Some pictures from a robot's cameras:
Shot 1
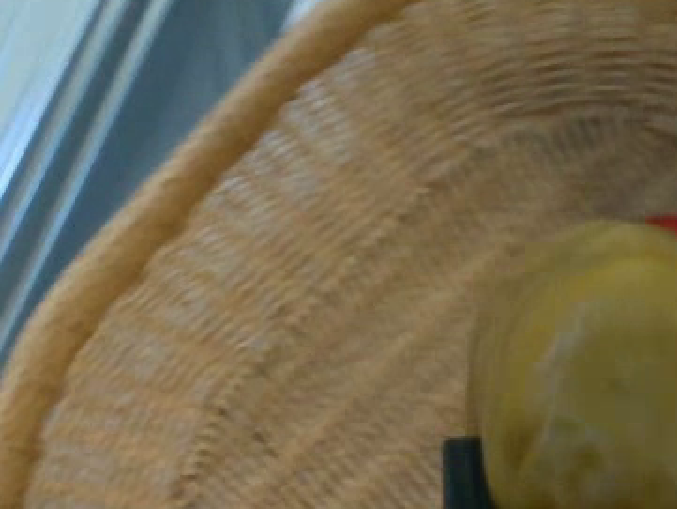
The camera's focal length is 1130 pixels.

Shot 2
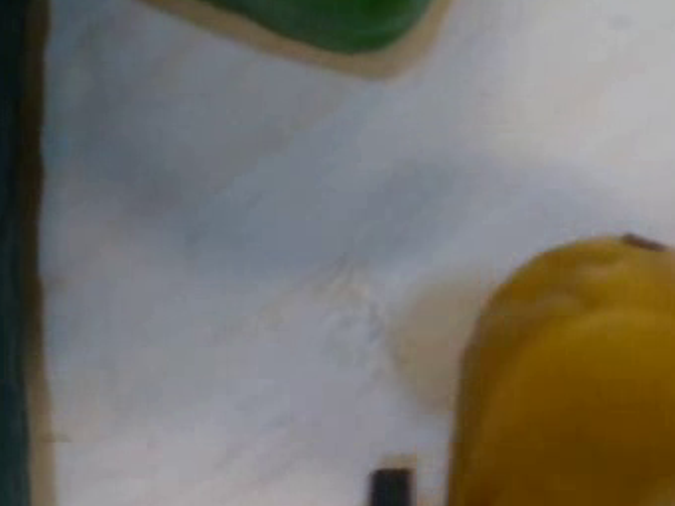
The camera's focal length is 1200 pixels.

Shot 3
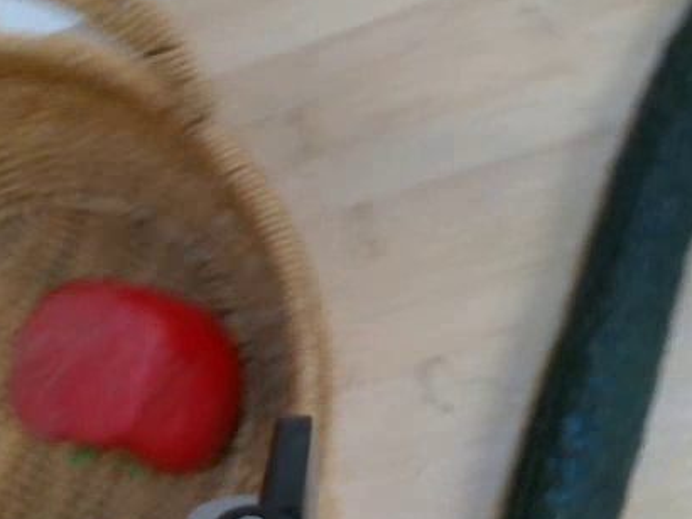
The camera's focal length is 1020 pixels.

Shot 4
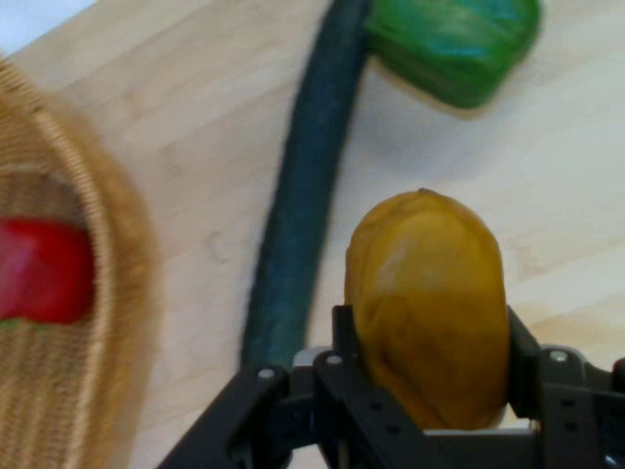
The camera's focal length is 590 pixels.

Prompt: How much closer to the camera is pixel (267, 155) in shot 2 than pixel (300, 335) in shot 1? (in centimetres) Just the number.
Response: 23.1

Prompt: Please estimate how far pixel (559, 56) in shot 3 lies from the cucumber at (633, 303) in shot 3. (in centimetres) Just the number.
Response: 10.9

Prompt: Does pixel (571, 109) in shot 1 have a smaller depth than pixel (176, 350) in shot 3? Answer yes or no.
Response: No.

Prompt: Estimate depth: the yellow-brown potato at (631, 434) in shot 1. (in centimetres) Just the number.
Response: 14.7

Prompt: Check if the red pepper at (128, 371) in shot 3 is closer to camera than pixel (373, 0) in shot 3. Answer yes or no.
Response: Yes.

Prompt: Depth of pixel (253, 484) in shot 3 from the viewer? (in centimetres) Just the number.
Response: 38.4

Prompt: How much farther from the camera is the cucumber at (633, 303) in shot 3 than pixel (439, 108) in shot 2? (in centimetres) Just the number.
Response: 12.2

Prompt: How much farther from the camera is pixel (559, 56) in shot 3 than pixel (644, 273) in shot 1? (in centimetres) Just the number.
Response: 24.0

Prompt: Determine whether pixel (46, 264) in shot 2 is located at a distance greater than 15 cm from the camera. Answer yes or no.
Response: Yes.

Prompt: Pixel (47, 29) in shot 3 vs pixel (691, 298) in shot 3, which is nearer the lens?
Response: pixel (691, 298) in shot 3

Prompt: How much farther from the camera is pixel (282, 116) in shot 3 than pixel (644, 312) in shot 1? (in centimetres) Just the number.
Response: 26.6

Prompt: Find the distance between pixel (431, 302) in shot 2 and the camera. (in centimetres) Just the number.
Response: 22.3

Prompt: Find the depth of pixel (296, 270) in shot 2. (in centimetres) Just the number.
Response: 22.8

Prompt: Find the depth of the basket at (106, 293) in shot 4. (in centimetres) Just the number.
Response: 31.2

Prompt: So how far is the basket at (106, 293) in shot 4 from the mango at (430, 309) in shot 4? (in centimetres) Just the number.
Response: 21.3

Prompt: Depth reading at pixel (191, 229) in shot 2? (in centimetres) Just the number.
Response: 23.3

